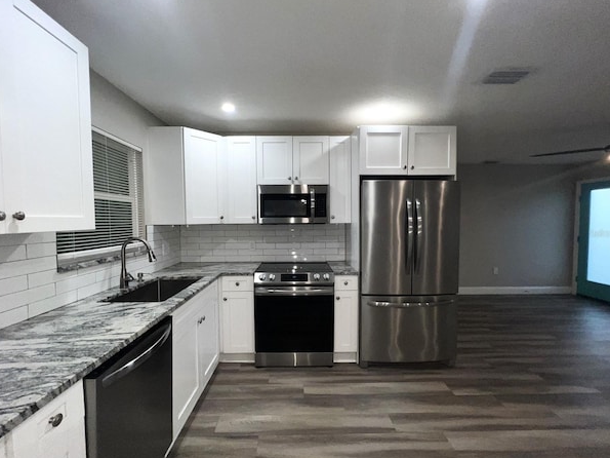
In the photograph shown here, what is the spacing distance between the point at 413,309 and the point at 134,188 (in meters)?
2.88

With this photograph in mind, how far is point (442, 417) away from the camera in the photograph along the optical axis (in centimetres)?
224

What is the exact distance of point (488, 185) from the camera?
18.8 feet

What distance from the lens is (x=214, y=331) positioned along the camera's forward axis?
2788 millimetres

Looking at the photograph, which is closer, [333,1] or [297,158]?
[333,1]

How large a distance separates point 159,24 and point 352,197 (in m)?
2.21

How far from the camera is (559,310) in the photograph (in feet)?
15.8

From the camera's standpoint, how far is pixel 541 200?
580 cm

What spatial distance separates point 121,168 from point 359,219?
2188 mm

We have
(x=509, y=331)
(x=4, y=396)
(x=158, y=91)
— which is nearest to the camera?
(x=4, y=396)

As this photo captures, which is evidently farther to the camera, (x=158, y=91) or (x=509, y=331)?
(x=509, y=331)

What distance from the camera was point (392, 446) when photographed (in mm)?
1952

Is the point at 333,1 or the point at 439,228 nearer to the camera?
the point at 333,1

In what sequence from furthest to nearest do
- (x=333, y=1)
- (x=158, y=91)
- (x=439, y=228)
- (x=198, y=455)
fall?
(x=439, y=228)
(x=158, y=91)
(x=198, y=455)
(x=333, y=1)

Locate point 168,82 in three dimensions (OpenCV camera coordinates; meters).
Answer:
(-1.03, -1.10, 2.29)

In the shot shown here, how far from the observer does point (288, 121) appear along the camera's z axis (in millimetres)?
3236

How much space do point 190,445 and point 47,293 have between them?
1.28 meters

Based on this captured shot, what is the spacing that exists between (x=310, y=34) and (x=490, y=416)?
285 cm

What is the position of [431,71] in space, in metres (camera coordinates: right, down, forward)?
(0.87, -1.08, 2.13)

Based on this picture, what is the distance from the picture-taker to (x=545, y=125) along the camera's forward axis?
3.41 meters

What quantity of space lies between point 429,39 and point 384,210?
4.73 feet

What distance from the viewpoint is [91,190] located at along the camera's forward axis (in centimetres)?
156

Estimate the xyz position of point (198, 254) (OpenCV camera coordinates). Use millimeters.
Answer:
(-1301, 308, 3687)
